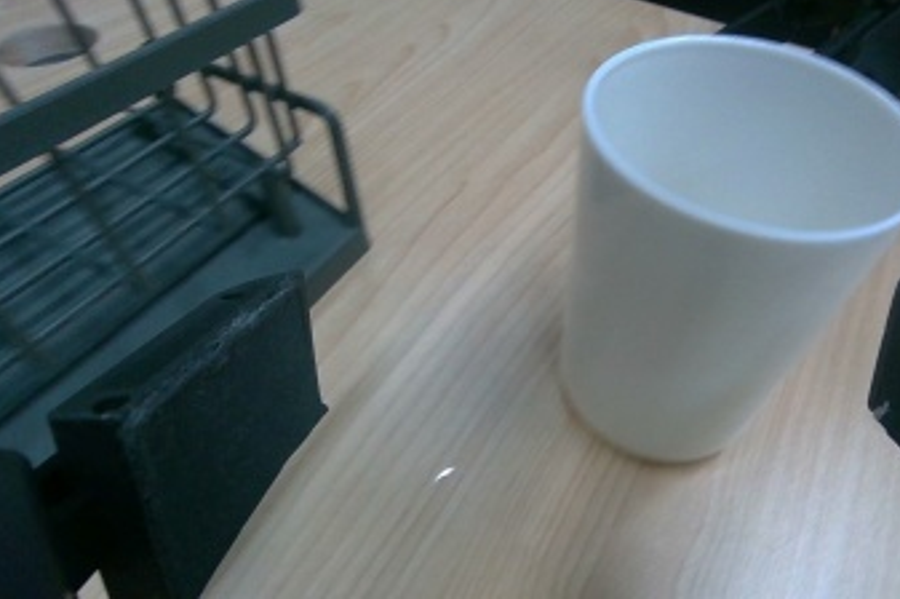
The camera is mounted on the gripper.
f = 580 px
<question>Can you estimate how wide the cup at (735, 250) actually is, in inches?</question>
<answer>Looks like 2.7 inches.</answer>
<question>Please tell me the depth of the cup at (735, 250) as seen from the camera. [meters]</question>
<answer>The depth is 0.106 meters.</answer>
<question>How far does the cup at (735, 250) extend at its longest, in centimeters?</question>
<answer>It's 11.2 centimeters long.</answer>
